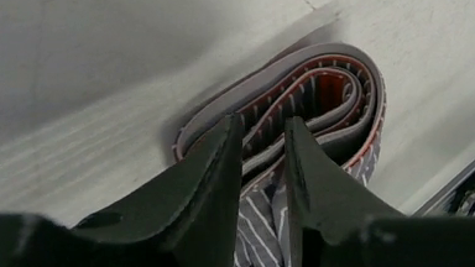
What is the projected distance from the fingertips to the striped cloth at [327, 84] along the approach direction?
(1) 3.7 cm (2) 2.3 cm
1
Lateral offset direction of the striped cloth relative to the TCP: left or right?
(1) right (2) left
1
